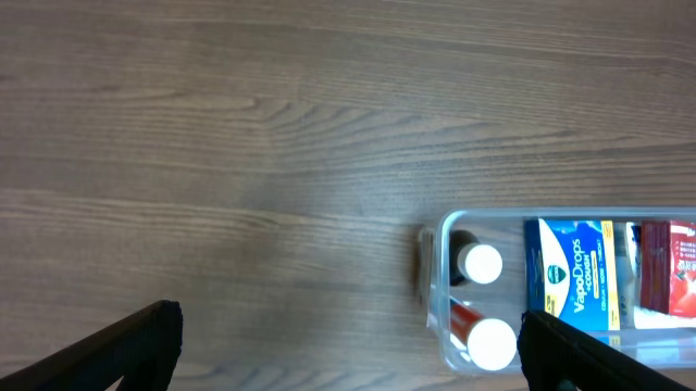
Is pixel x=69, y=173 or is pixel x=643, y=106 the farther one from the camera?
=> pixel x=643, y=106
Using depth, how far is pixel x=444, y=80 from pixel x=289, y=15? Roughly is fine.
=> 190 mm
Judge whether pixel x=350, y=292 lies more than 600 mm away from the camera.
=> no
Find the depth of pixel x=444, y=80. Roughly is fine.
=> 403 mm
